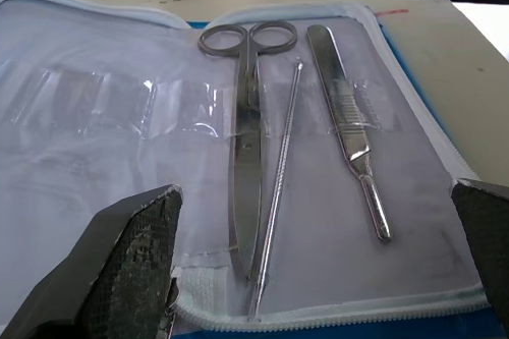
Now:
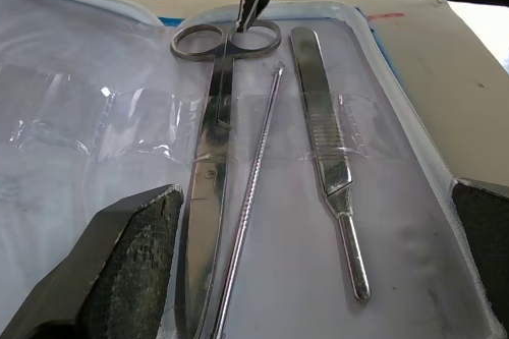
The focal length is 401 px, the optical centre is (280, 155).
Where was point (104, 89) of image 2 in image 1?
[146, 82]
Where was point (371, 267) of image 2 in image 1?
[390, 215]
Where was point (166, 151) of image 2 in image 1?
[207, 128]
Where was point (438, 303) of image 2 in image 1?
[449, 242]
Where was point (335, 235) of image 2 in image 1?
[358, 193]
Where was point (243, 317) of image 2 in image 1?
[285, 257]
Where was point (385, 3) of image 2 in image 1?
[391, 1]
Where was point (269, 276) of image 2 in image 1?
[304, 226]
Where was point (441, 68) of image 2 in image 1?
[444, 56]
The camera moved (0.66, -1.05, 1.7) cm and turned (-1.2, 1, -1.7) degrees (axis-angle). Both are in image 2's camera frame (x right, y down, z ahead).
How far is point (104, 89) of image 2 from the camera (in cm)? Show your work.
In image 1: (146, 82)
Lens distortion: small
Corrected for the turn = (146, 82) rotated by (1.2, -1, 1.7) degrees = (140, 69)
Parallax in x = 140 - 104 = 36 px
Pixels from centre = 140 - 280 = -140 px
Depth = (focal length · move right - pixels from centre · move ahead) / parallax = (401 · 0.66 - (-140) · 1.7) / 36 = (264.66 - (-238)) / 36 = 502.66 / 36 = 14.0 cm
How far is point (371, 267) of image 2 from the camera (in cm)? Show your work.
In image 1: (390, 215)
Lens distortion: small
Corrected for the turn = (390, 215) rotated by (1.2, -1, 1.7) degrees = (381, 209)
Parallax in y = 209 - 267 = -58 px
Pixels from centre = 209 - 155 = 54 px
Depth = (focal length · move down - pixels from centre · move ahead) / parallax = (401 · (-1.05) - 54 · 1.7) / (-58) = (-421.05 - 91.8) / (-58) = -512.85 / (-58) = 8.8 cm
